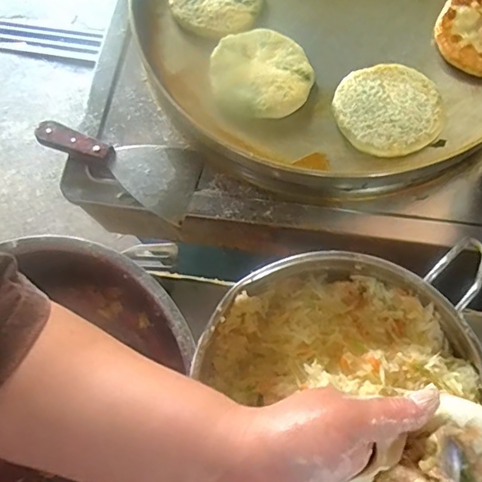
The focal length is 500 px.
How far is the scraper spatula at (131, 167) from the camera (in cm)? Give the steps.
Opposite edges: (40, 123), (192, 198)
Physical span ~ 20.5 cm
Span in pixels = sqrt((192 - 40)**2 + (198 - 123)**2) = 169 px
Depth = focal length * physical span / span in pixels = 500 * 20.5 / 169 = 60.7 cm
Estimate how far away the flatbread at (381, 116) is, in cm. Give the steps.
Opposite edges: (331, 109), (443, 109)
Physical span ~ 12.9 cm
Span in pixels = 443 - 331 = 112 px
Depth = focal length * physical span / span in pixels = 500 * 12.9 / 112 = 57.6 cm
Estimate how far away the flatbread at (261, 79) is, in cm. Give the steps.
Opposite edges: (208, 74), (314, 74)
Physical span ~ 12.7 cm
Span in pixels = 314 - 208 = 106 px
Depth = focal length * physical span / span in pixels = 500 * 12.7 / 106 = 59.9 cm
